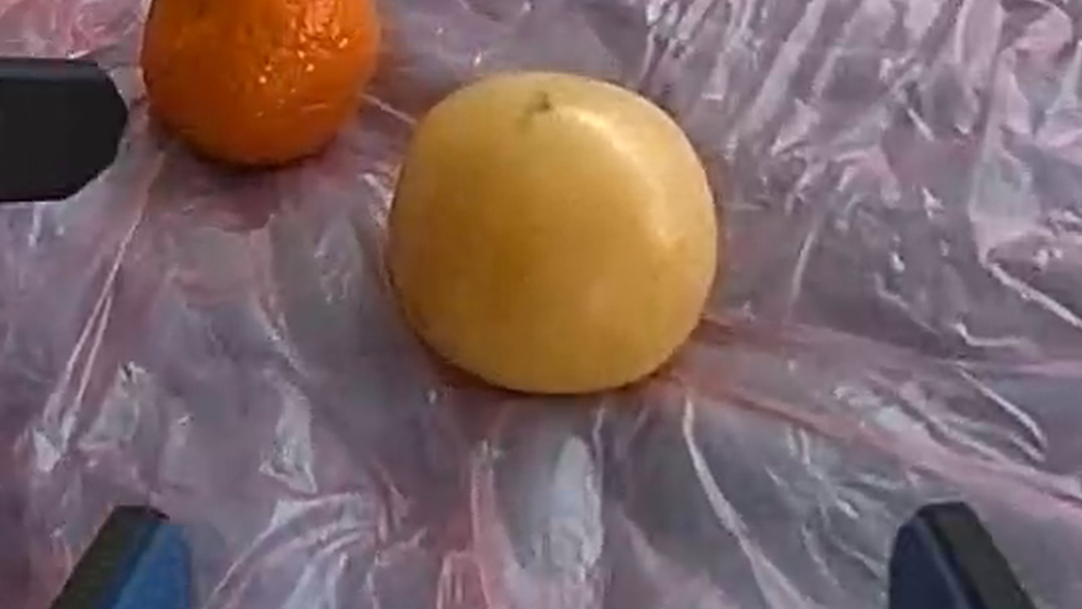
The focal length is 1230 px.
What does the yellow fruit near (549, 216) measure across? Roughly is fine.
5 cm
